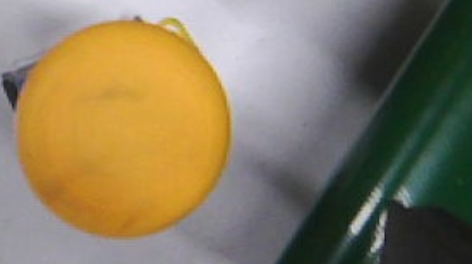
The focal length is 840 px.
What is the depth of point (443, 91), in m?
0.163
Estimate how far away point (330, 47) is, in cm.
22.9
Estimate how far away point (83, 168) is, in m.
0.144
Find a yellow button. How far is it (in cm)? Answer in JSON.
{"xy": [122, 108], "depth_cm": 14.4}
